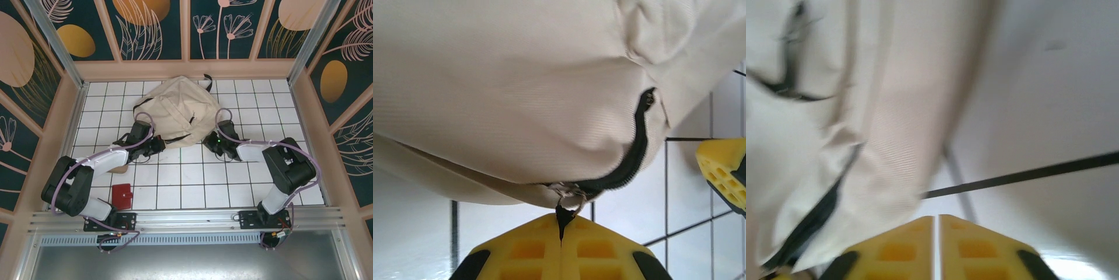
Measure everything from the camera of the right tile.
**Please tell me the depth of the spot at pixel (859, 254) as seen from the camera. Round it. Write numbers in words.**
Six centimetres.

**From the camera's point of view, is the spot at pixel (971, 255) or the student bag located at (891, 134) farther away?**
The student bag located at (891, 134).

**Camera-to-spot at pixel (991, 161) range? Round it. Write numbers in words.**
Ten centimetres.

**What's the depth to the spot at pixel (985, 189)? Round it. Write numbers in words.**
Eleven centimetres.

